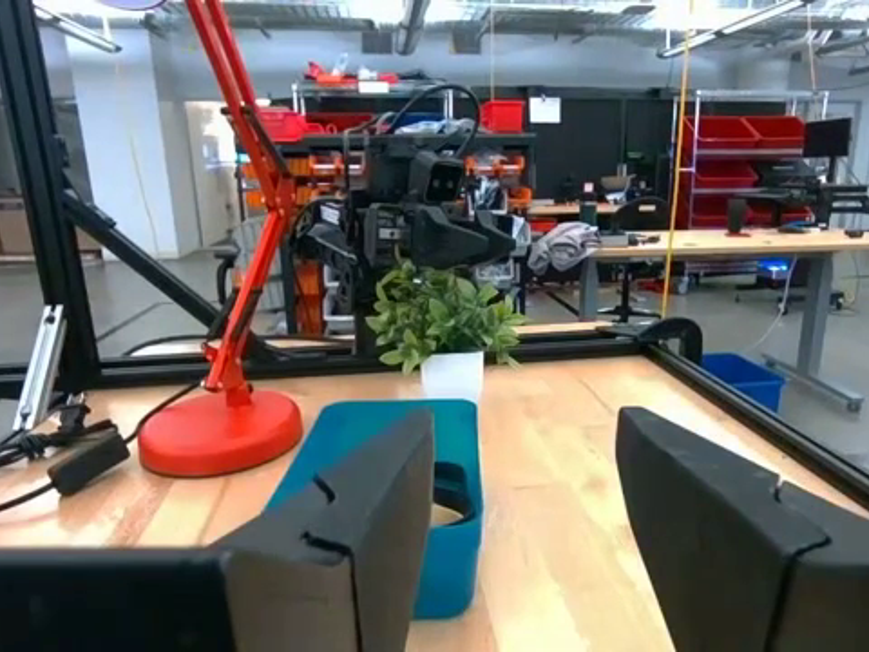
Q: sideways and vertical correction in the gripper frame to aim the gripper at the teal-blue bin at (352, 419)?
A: 10.8 cm to the left and 18.8 cm down
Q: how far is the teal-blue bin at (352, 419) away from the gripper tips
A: about 40.4 cm
